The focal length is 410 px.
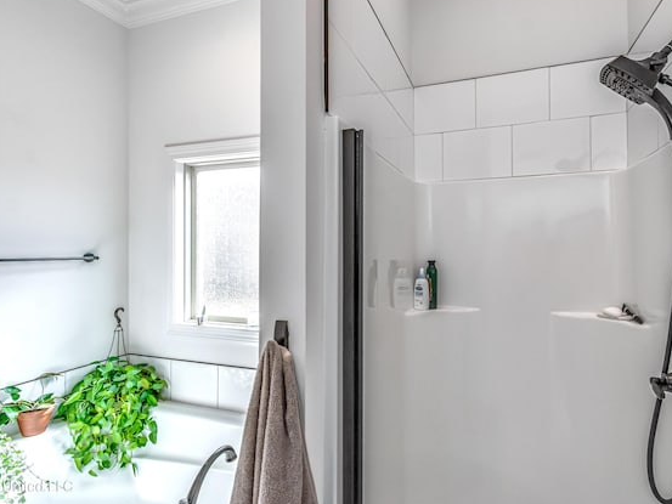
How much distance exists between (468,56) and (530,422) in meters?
1.30

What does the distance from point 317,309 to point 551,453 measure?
1034 millimetres

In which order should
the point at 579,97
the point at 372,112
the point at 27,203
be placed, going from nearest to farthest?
1. the point at 372,112
2. the point at 579,97
3. the point at 27,203

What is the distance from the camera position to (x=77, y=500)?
1.80m

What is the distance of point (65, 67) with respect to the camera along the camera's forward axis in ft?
6.44

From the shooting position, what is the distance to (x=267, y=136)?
80cm

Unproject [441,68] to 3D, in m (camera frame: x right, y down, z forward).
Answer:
(0.40, -0.69, 1.51)

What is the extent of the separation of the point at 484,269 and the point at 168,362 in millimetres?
1627

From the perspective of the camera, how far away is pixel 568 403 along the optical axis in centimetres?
127

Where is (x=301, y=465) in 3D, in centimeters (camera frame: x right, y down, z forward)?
(-6, 37, 71)

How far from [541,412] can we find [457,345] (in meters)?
0.33

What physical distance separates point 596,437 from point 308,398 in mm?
1011

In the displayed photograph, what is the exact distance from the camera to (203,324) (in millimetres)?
2088

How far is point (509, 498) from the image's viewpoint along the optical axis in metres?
1.32

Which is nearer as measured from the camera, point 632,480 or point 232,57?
point 632,480

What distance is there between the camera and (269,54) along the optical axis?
795 millimetres

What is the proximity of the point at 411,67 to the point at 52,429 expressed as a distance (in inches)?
84.5

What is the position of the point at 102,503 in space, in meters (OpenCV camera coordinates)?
(-1.03, 1.11, 1.85)

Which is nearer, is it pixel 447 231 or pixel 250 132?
pixel 447 231

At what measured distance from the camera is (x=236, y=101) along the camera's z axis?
1980 mm

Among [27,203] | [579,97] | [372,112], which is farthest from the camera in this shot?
[27,203]

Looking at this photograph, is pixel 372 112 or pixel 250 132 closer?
pixel 372 112

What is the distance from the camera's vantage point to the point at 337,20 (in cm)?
88
